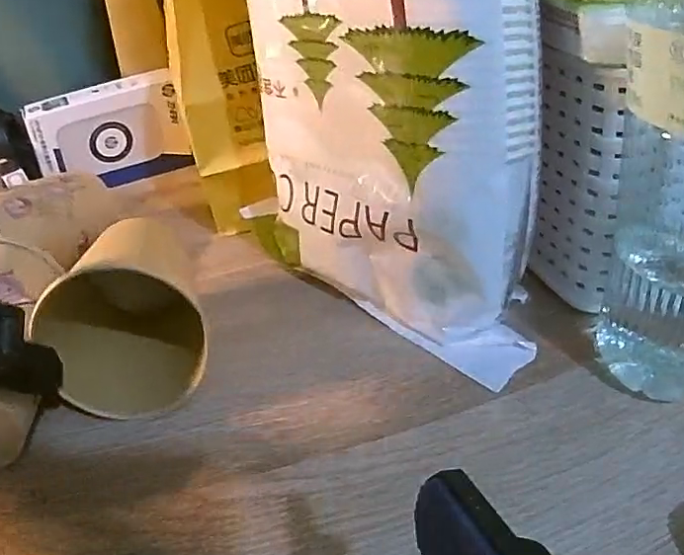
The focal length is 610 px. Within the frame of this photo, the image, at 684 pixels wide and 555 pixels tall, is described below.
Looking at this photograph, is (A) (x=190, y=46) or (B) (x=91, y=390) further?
(A) (x=190, y=46)

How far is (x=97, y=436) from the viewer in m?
0.23

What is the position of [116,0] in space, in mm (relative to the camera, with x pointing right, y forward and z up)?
(-157, 401, 211)

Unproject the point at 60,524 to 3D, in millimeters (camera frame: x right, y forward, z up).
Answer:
(-96, 187, -90)

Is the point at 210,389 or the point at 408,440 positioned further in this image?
the point at 210,389

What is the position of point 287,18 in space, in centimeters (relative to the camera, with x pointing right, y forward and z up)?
(-1.8, 24.4, 11.0)

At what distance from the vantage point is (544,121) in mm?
251

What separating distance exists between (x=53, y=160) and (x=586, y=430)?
390 millimetres

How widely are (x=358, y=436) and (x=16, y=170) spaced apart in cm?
28.9

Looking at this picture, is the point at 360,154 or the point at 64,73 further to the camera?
the point at 64,73

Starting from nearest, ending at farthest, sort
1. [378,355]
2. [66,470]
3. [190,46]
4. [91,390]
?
[66,470]
[91,390]
[378,355]
[190,46]

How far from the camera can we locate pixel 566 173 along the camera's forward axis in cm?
25.4

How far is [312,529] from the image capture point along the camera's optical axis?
19.1cm

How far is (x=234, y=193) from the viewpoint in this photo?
1.146ft

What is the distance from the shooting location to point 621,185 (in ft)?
0.73

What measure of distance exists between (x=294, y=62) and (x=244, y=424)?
153 mm

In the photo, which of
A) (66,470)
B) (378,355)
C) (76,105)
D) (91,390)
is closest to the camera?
(66,470)

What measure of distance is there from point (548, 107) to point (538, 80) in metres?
0.03

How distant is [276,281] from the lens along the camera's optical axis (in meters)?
0.32

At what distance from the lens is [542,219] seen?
0.930ft

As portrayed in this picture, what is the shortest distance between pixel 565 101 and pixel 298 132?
0.12 m

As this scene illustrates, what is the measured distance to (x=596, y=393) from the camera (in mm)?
237

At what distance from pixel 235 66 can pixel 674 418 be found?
28.0 cm
